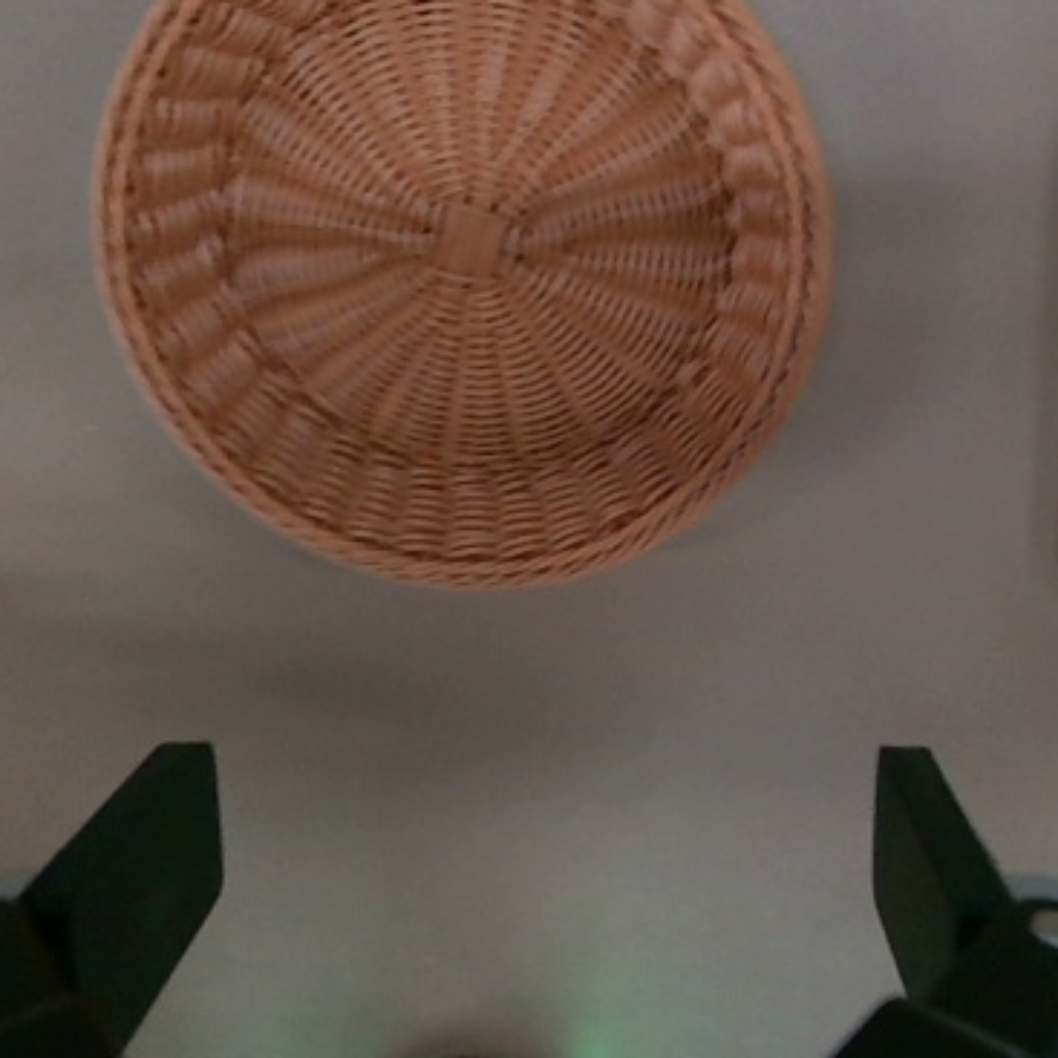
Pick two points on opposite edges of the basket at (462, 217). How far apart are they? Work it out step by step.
Actual span: about 28.7 cm
Edge pixels: (96, 223), (828, 223)
Span in pixels = 828 - 96 = 732 px
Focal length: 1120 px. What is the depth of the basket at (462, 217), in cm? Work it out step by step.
Distance from the camera = focal length * actual span / span in pixels = 1120 * 28.7 / 732 = 43.9 cm
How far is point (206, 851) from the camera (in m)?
0.145
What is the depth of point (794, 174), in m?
0.427
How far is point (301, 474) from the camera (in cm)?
49.5
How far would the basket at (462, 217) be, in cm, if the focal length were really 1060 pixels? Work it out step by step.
Distance from the camera = focal length * actual span / span in pixels = 1060 * 28.7 / 732 = 41.6 cm
